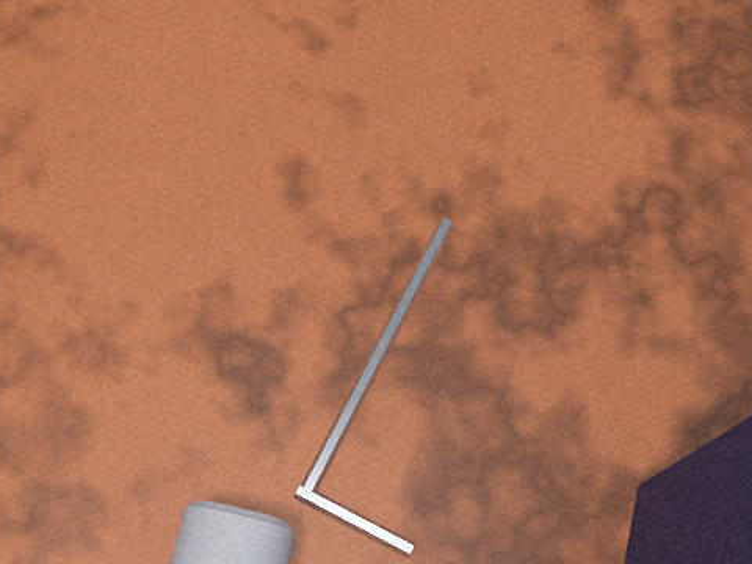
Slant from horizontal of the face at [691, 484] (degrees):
90°
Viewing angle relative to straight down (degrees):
21°
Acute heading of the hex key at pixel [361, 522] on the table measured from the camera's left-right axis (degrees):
64°
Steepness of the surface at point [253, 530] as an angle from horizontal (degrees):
4°
